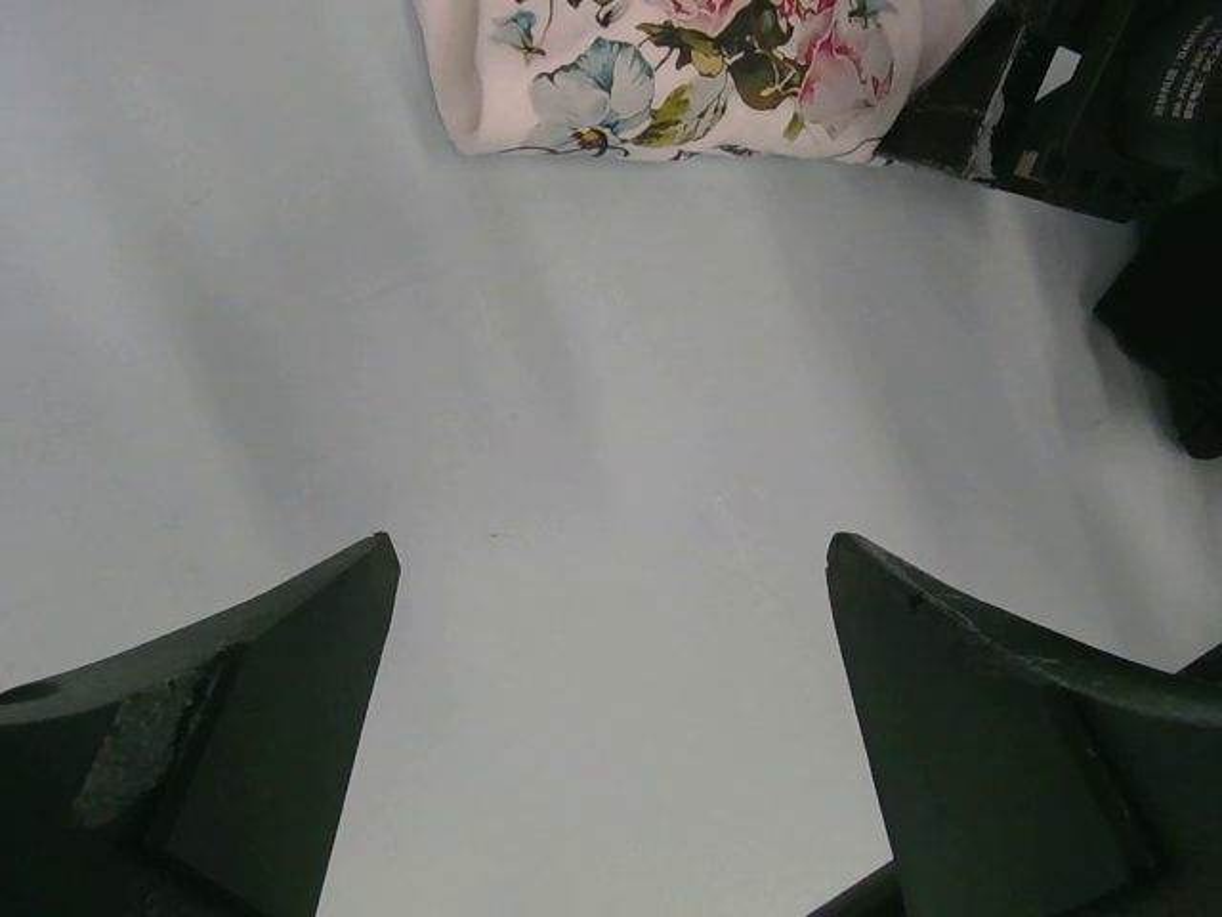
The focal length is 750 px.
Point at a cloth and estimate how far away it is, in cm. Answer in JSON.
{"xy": [596, 77], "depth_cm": 27.8}
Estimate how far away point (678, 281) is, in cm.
34.7
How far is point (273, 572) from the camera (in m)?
0.310
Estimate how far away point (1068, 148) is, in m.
0.268
